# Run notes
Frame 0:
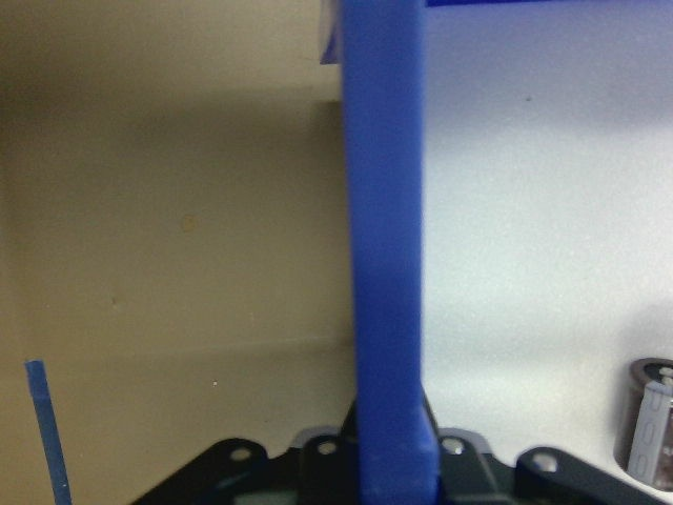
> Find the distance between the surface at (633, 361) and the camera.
roughly 28.4 cm
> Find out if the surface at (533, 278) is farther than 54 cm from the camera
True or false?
false
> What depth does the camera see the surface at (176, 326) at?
roughly 26.8 cm
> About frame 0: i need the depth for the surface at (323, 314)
roughly 27.2 cm
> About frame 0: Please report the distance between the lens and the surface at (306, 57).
roughly 24.6 cm
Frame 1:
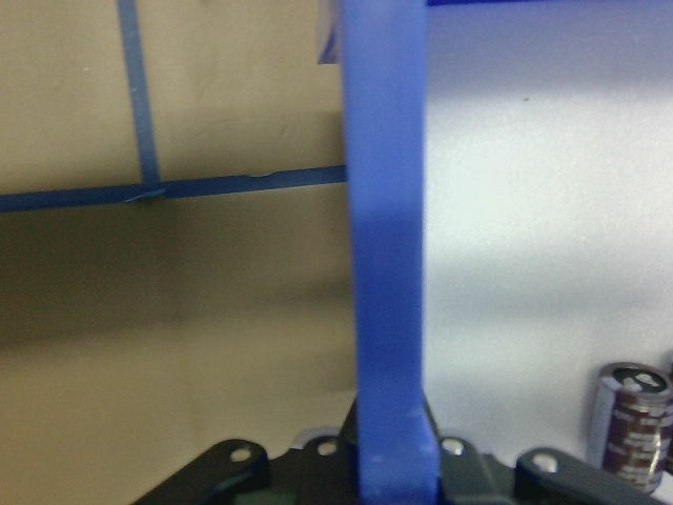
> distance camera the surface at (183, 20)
roughly 26.7 cm
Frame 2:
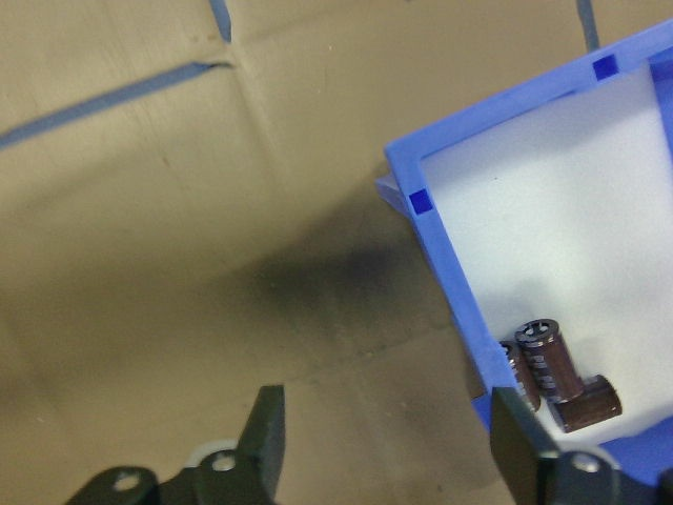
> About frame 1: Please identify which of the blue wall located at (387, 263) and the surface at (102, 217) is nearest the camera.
the blue wall located at (387, 263)
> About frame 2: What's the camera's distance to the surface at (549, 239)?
roughly 35.4 cm
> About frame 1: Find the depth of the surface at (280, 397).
roughly 31.7 cm
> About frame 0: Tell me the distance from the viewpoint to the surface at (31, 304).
roughly 26.1 cm
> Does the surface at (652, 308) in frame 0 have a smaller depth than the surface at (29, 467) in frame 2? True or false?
true
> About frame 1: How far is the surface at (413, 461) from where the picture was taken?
roughly 8.9 cm
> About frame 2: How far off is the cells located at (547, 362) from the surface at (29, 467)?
roughly 41.0 cm
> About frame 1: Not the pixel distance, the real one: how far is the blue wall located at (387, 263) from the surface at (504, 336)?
roughly 26.9 cm
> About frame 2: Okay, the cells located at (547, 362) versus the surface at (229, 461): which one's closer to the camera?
the surface at (229, 461)
